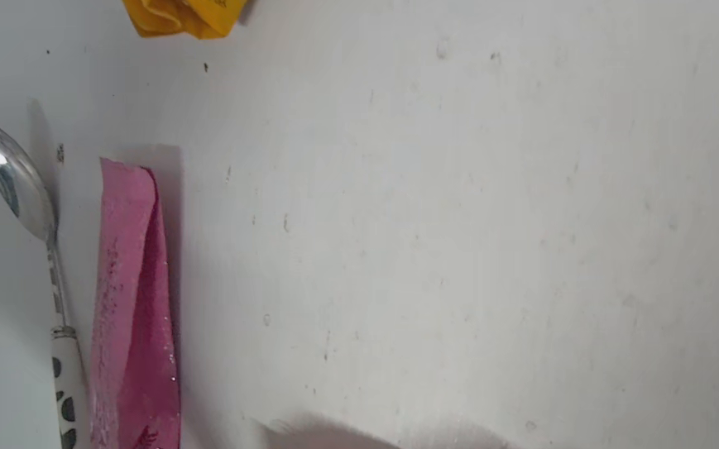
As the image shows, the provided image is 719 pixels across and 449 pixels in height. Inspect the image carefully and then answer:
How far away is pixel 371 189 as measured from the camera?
14.4 cm

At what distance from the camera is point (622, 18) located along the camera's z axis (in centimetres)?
10.0

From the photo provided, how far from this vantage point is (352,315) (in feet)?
0.481

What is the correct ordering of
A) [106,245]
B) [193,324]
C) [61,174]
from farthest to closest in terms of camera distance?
[61,174]
[106,245]
[193,324]

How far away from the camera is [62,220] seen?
285mm

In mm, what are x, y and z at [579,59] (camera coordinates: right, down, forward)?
(42, -28, 106)

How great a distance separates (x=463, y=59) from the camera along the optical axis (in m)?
0.125

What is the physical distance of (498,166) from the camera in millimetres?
117

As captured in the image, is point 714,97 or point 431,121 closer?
point 714,97

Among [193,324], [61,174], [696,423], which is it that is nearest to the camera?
[696,423]

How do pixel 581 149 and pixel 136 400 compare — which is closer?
pixel 581 149

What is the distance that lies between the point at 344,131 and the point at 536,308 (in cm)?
6.8

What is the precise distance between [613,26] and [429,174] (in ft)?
0.155

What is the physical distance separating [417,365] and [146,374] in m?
0.127

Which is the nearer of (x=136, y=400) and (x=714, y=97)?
(x=714, y=97)

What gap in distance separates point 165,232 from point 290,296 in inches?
2.76

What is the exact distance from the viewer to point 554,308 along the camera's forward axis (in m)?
0.105

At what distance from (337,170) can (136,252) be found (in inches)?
4.04

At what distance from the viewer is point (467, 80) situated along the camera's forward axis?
0.124 metres

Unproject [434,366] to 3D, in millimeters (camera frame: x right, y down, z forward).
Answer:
(18, 31, 126)

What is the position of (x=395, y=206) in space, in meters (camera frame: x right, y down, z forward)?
(0.010, -0.003, 0.137)

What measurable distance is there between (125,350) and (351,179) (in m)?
0.124

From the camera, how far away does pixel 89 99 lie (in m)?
0.260
